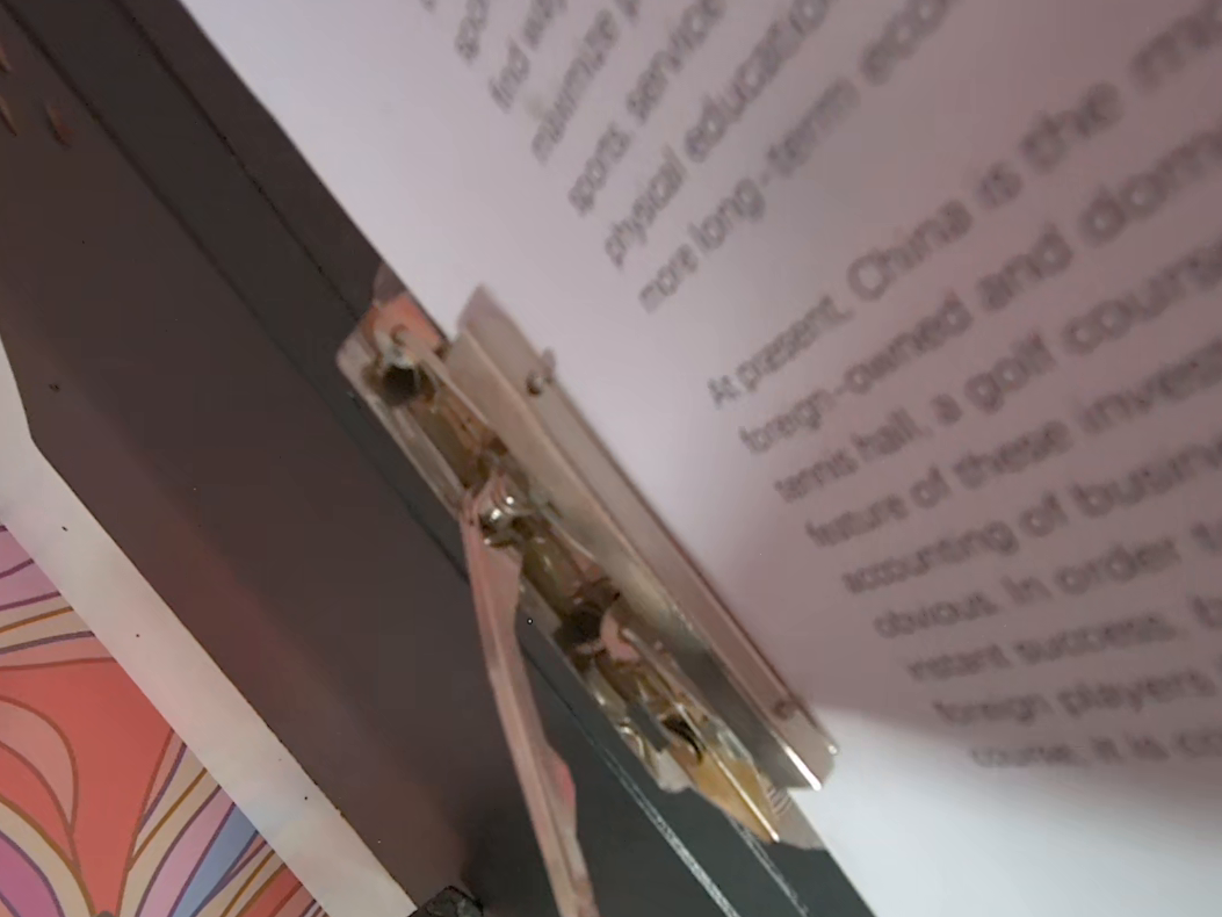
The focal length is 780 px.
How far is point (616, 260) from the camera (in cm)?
8.0
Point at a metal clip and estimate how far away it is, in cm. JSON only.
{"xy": [471, 403], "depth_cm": 10.6}
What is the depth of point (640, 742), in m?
0.127
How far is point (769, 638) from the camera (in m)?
0.098
